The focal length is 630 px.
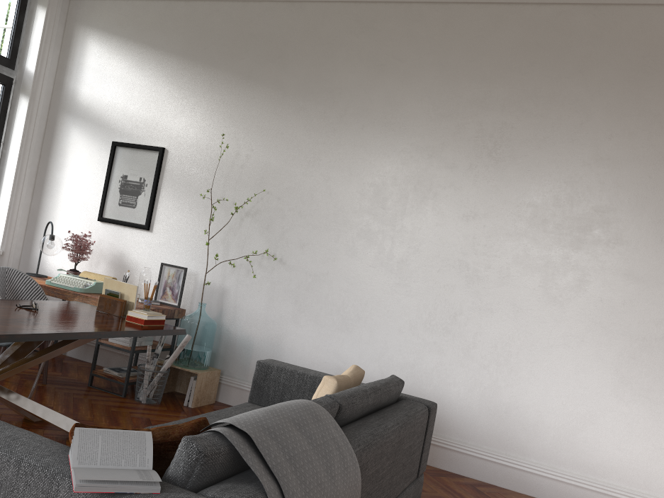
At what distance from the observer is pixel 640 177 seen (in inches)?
177

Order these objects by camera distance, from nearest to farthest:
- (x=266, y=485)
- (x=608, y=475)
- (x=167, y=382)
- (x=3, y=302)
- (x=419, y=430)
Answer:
(x=266, y=485)
(x=419, y=430)
(x=3, y=302)
(x=608, y=475)
(x=167, y=382)

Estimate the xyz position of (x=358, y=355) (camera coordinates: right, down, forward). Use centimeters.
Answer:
(22, 88, 515)

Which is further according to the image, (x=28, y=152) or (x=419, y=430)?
(x=28, y=152)

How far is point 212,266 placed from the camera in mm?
5754

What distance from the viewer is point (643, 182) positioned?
449cm

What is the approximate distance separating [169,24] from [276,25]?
119 cm

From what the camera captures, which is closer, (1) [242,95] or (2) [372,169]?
(2) [372,169]

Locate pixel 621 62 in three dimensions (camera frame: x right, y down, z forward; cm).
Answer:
(211, -136, 463)

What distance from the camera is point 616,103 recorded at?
4.61 meters

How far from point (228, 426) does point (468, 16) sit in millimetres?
4154

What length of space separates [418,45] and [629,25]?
1.57m

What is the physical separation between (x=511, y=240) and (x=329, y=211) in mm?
1529

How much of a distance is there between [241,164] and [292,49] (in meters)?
1.13

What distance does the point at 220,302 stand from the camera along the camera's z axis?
5.69 metres

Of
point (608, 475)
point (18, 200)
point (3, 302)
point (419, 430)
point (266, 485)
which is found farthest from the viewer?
point (18, 200)

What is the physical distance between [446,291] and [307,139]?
181 centimetres

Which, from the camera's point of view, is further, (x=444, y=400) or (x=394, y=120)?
(x=394, y=120)

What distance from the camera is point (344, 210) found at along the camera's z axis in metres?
5.32

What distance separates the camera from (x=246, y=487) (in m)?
1.88

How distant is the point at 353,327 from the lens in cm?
519

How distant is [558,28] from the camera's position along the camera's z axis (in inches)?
190

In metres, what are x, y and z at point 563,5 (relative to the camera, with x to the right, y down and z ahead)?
(1.76, -1.85, 4.82)
